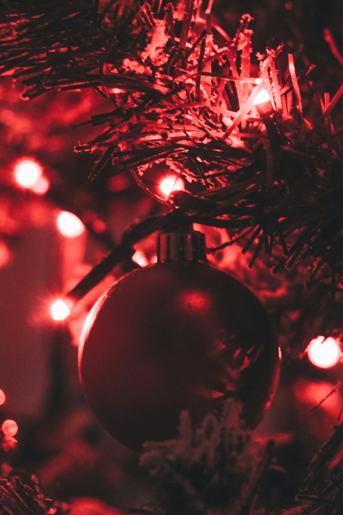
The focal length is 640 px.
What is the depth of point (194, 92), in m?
0.18
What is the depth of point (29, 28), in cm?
18.3
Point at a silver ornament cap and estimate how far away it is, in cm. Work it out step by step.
Location: (181, 246)
Opposite edges: (157, 247), (205, 246)
Span in the image = sqrt((205 - 157)^2 + (247 - 246)^2) = 48 px
Real span: about 1.5 cm
Distance from the camera = focal length * real span / span in the image = 640 * 1.5 / 48 = 20.0 cm
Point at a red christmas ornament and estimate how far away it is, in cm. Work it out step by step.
Location: (176, 345)
Opposite edges: (91, 407), (250, 291)
Span in the image = sqrt((250 - 91)^2 + (407 - 291)^2) = 197 px
Real span: about 5.6 cm
Distance from the camera = focal length * real span / span in the image = 640 * 5.6 / 197 = 18.2 cm
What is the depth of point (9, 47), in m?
0.18
